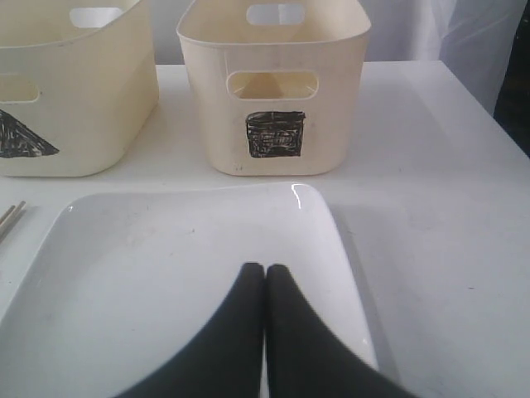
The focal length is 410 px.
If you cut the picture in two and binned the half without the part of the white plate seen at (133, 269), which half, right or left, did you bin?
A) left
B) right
B

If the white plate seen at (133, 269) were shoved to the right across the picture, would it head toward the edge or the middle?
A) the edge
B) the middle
B

